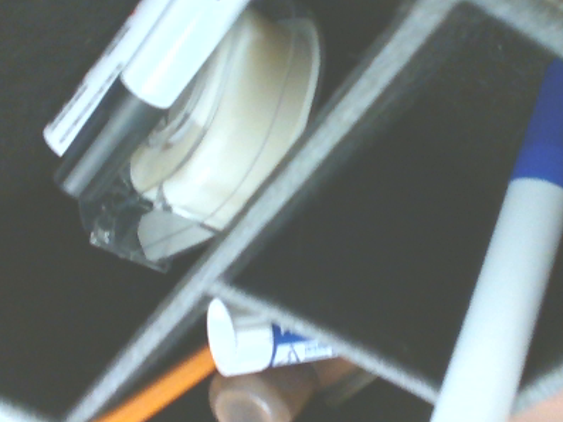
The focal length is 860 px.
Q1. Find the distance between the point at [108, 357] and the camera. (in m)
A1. about 0.253 m

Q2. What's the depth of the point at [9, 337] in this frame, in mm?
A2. about 243 mm

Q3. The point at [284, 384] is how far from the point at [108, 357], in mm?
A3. about 57 mm

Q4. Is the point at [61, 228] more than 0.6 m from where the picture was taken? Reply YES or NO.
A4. NO

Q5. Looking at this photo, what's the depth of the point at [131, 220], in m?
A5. about 0.239 m

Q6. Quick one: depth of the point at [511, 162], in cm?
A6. about 24.8 cm

